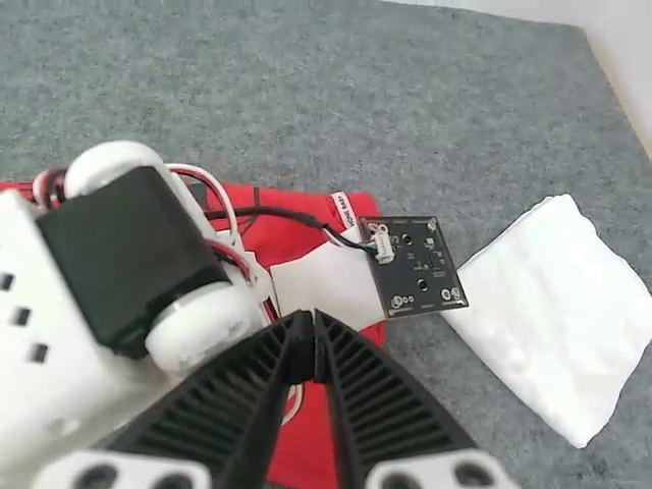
**From the camera, how far is pixel [627, 213] in millimeters?**
436

**depth of pixel [410, 294]
(Unit: millimeters)**
221

**Tell me the distance between pixel [627, 213] and pixel [523, 453]. (Unit: millimeters)**
257

